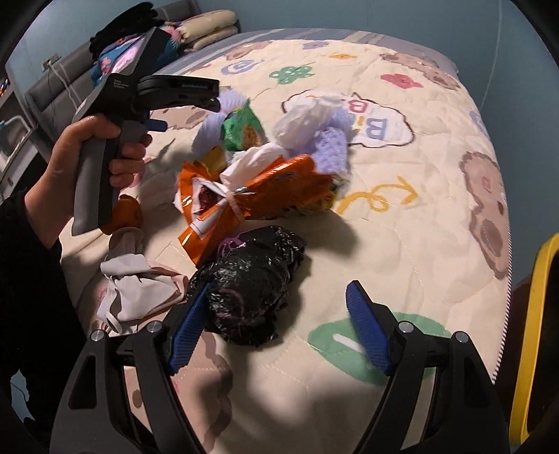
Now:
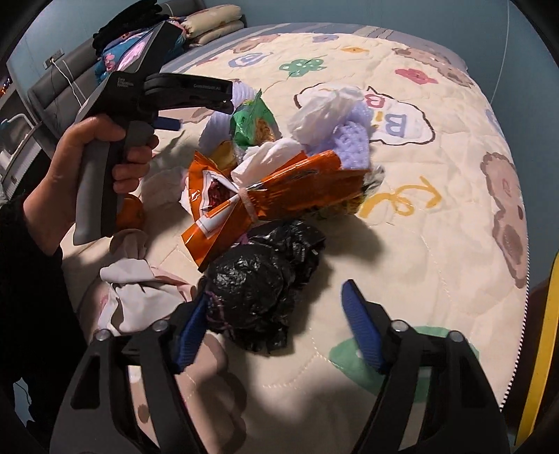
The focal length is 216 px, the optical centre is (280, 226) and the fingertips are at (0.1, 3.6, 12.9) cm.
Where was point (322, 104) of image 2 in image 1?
[303, 111]
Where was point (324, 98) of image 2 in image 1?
[304, 106]
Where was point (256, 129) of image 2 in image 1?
[244, 136]
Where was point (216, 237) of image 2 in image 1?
[208, 237]
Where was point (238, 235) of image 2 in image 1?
[228, 234]
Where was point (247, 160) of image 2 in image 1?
[234, 164]
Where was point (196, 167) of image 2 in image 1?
[186, 175]
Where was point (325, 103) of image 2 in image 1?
[305, 110]
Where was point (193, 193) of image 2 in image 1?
[185, 199]
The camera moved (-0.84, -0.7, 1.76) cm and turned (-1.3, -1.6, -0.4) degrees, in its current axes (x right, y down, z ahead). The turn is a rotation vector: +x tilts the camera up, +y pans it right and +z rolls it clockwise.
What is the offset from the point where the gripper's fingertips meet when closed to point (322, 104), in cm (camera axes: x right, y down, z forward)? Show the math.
Same point in image 1: (303, 111)
Lens distortion: too large to triangulate
Estimated depth ≈ 15.6 cm
Right of the camera ≈ 3.5 cm
Down from the camera ≈ -10.2 cm
From the fingertips = (right, down, depth) - fingertips = (3.5, -10.2, 15.6) - (0.1, 3.6, 12.9) = (3.4, -13.8, 2.7) cm
Between the fingers? no
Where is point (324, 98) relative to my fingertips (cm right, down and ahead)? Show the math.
Same point in image 1: (304, 106)
Lens distortion: too large to triangulate
Estimated depth ≈ 15.6 cm
Right of the camera ≈ 3.7 cm
Down from the camera ≈ -10.9 cm
From the fingertips = (right, down, depth) - fingertips = (3.7, -10.9, 15.6) - (0.1, 3.6, 12.9) = (3.6, -14.5, 2.7) cm
Between the fingers? no
